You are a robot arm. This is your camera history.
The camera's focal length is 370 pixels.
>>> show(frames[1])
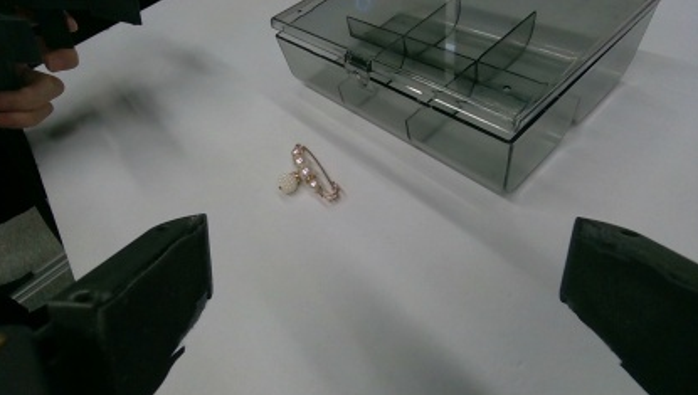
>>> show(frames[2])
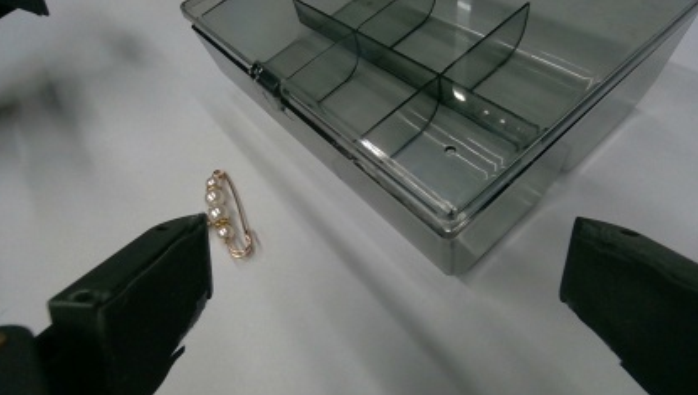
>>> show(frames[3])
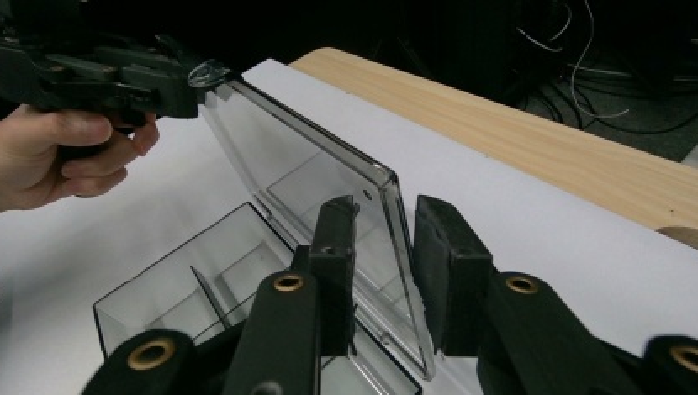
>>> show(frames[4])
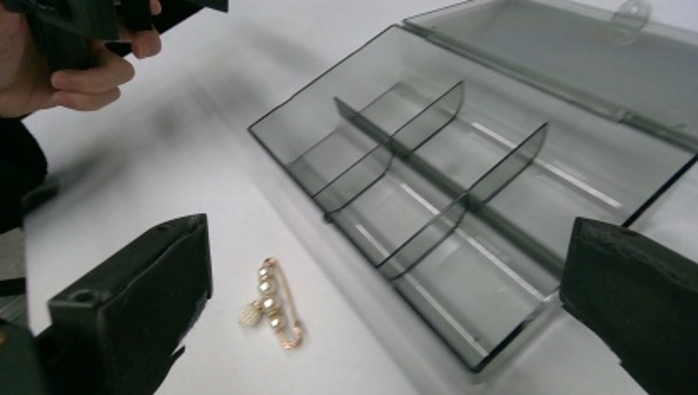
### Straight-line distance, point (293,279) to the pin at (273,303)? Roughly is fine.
About 2 cm.

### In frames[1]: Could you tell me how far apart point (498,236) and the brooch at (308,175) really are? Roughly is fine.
About 11 cm.

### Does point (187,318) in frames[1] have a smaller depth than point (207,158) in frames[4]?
Yes.

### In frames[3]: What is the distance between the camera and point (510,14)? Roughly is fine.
About 112 cm.

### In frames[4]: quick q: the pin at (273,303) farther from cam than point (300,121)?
No.

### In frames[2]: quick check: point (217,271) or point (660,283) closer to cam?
Point (660,283).

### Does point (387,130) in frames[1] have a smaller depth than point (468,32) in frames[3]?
Yes.

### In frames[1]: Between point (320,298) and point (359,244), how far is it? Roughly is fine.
About 3 cm.

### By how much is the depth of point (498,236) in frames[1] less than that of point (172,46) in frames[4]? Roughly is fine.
26 cm.

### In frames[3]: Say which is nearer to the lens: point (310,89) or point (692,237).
Point (692,237).

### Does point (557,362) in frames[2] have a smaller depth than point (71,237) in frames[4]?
Yes.

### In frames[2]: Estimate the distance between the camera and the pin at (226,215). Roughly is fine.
About 17 cm.

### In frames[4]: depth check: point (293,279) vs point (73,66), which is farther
Point (73,66).

